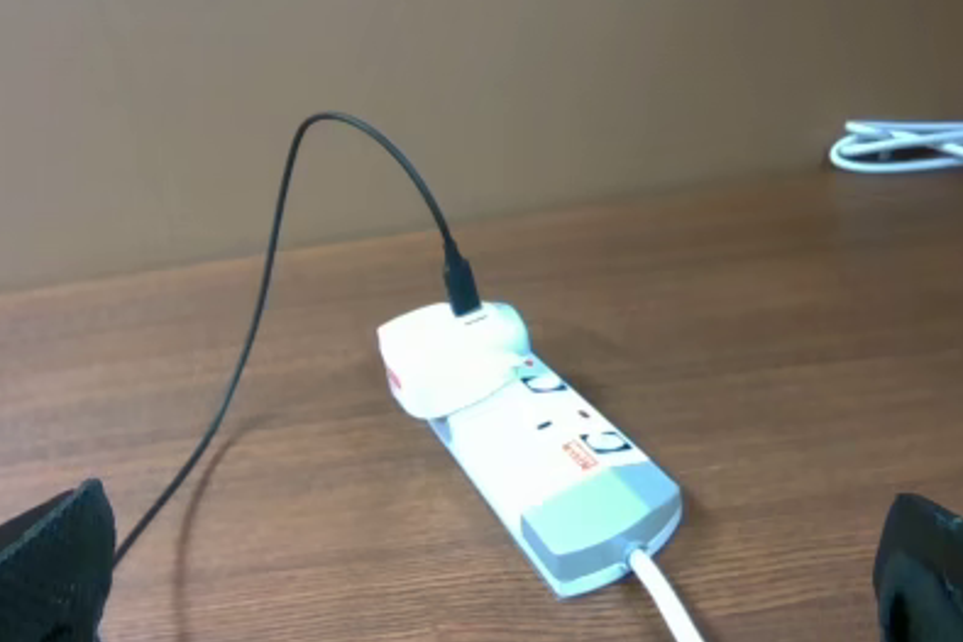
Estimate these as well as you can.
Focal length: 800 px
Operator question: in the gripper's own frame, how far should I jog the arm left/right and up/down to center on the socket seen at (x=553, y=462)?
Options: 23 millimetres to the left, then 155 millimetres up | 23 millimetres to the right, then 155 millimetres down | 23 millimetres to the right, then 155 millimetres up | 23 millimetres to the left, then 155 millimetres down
23 millimetres to the right, then 155 millimetres down
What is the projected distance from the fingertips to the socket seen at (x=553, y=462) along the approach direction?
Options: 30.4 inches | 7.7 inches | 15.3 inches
7.7 inches
